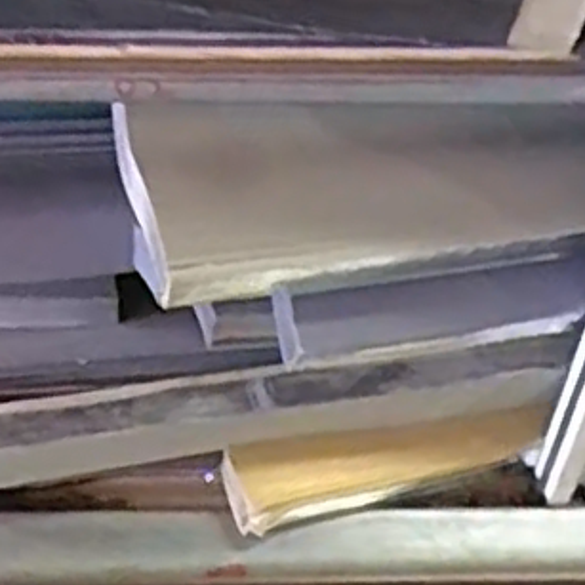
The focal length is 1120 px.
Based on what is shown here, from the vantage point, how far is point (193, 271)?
0.400 metres

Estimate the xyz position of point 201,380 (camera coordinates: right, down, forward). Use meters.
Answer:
(-0.038, 0.037, 0.468)

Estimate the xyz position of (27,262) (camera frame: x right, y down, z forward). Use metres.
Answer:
(-0.116, -0.013, 0.483)

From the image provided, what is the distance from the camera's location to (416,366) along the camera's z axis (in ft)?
1.594

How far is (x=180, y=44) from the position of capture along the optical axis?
0.401 metres

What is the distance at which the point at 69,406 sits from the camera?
1.482 ft

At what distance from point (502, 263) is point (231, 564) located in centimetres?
17.0

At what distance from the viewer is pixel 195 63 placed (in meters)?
0.408

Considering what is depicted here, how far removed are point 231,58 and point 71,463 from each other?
18.9cm

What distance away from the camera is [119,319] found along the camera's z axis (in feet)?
1.636

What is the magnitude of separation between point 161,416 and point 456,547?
14.3cm

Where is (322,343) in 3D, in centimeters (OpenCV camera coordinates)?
(1.2, 2.0, 44.4)

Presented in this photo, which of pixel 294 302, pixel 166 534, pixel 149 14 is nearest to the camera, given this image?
pixel 149 14

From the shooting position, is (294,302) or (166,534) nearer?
(294,302)

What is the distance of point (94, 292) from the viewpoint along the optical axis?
495mm

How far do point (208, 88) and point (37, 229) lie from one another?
10.9cm

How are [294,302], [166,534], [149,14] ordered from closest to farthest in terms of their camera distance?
1. [149,14]
2. [294,302]
3. [166,534]

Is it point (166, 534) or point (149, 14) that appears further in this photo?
point (166, 534)

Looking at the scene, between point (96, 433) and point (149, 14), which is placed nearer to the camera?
point (149, 14)

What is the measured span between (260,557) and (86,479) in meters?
0.088

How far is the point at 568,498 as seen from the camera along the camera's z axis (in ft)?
1.721

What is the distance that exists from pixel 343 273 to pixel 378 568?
138mm

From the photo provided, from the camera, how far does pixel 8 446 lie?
0.442 m
